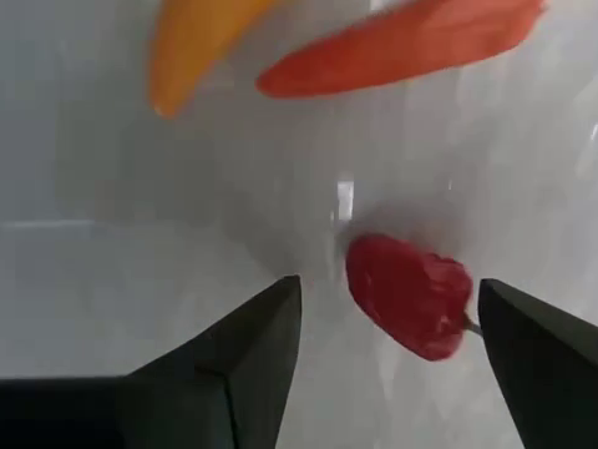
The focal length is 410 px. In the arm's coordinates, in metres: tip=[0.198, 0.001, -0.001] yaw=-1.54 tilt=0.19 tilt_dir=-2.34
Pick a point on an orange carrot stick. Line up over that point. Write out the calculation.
Orange carrot stick: at (432, 35)
Going straight down, the gripper lands at: (396, 296)
Offset right in the image: about 0.003 m
Offset up in the image: about 0.064 m
Image right, in the arm's axes = (cos(yaw), sin(yaw)) = (cos(-1.54), sin(-1.54)) = (0.031, -1.000)
Image up, in the arm's axes = (-sin(yaw), cos(yaw)) = (1.000, 0.031)
Move = offset right * image right + offset up * image up = 0.003 * (0.031, -1.000) + 0.064 * (1.000, 0.031) = (0.064, -0.001) m
Target = tip + move = (0.198, 0.001) + (0.064, -0.001) = (0.262, 0.000) m
Distance to move = sqrt(0.064^2 + (-0.001)^2) = 0.064 m
Lined up already (within 0.02 m)? 0.064 >= 0.02, so no
